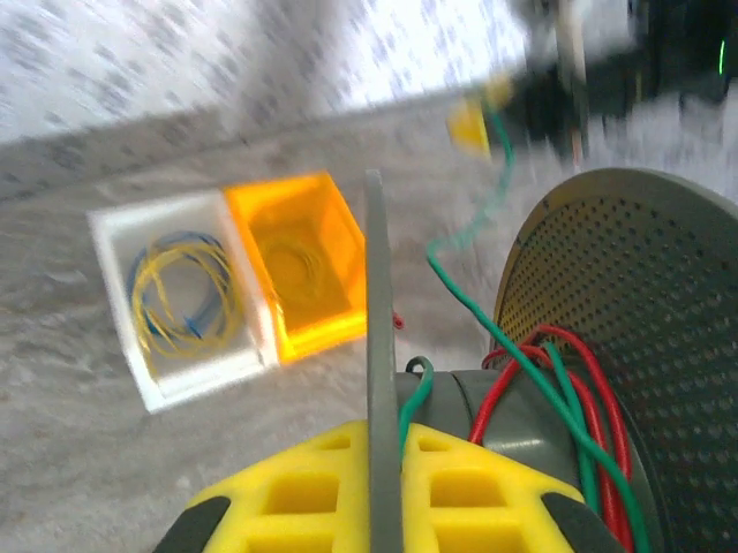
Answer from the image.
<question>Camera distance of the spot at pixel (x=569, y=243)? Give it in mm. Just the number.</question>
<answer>138</answer>
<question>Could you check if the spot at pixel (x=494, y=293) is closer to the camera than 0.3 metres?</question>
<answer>no</answer>
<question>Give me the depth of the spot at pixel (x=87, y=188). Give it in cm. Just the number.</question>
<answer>50.4</answer>
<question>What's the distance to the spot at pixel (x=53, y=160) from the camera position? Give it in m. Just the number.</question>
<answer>0.478</answer>
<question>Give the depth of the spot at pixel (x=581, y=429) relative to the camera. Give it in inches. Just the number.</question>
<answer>4.4</answer>
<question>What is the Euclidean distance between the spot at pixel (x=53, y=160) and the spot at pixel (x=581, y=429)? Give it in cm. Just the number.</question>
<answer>56.3</answer>
